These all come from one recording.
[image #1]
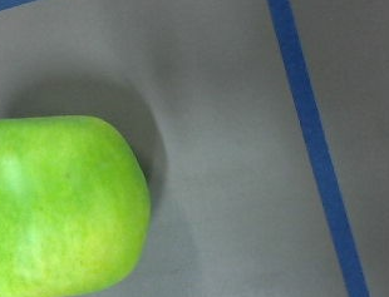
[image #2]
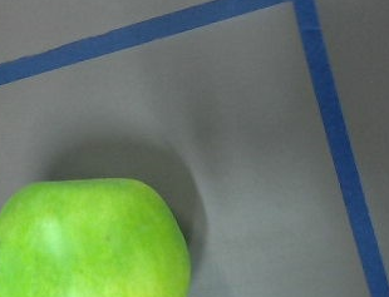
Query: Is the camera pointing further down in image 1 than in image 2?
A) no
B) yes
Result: B
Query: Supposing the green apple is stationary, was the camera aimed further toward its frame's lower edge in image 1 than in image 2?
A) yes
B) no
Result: A
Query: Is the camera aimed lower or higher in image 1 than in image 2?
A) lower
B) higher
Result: A
